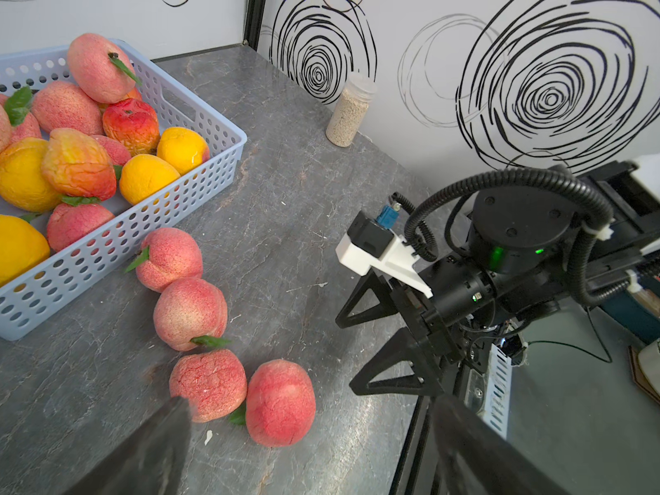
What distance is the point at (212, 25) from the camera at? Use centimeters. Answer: 64.6
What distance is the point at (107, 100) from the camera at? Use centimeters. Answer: 33.7
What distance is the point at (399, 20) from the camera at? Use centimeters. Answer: 59.7
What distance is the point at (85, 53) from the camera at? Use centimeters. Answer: 30.3
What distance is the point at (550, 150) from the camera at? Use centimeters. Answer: 59.7
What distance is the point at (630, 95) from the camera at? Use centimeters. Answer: 51.2
